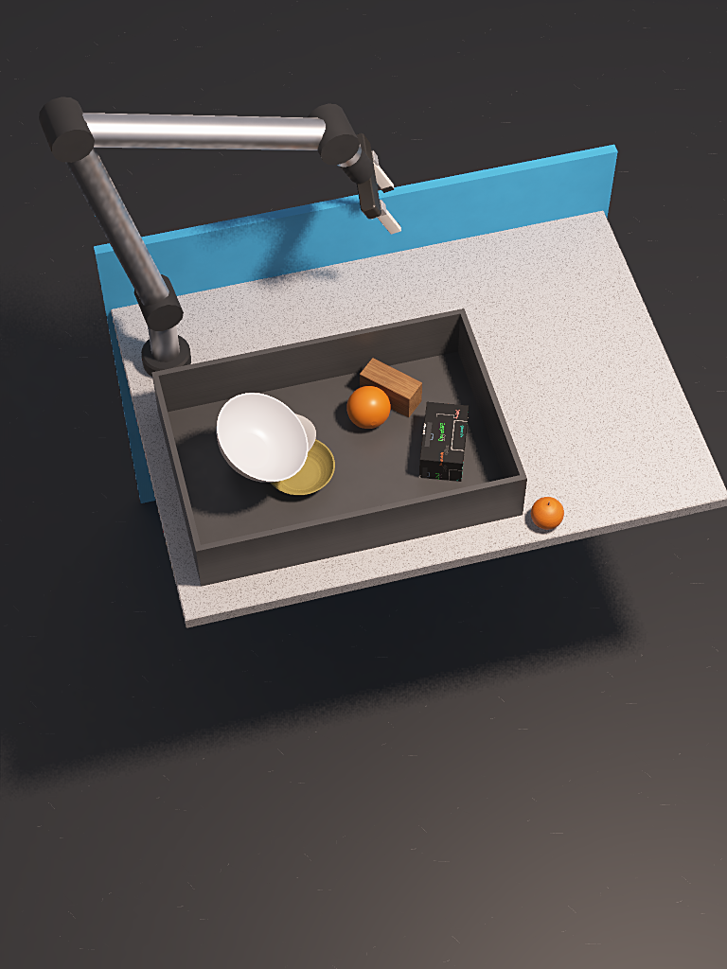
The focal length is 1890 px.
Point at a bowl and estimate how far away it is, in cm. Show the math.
Position in the image: (261, 437)
Edges: (217, 437), (306, 437)
Size in pixels = 306 - 217 = 89 px
Real size ≈ 16.3 cm
Distance = focal length × real size / size in pixels = 1890 × 16.3 / 89 = 346.1 cm
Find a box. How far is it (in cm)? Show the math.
Position in the image: (443, 441)
Edges: (439, 479), (447, 404)
Size in pixels = √((447 - 439)² + (479 - 404)²) = 75 px
Real size ≈ 14.3 cm
Distance = focal length × real size / size in pixels = 1890 × 14.3 / 75 = 360.4 cm
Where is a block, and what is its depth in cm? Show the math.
Position in the image: (393, 386)
Edges: (360, 372), (419, 402)
Size in pixels = √((419 - 360)² + (402 - 372)²) = 66 px
Real size ≈ 12.5 cm
Distance = focal length × real size / size in pixels = 1890 × 12.5 / 66 = 358.0 cm
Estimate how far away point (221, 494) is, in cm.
347.2
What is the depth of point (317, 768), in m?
3.932
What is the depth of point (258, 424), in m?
3.434
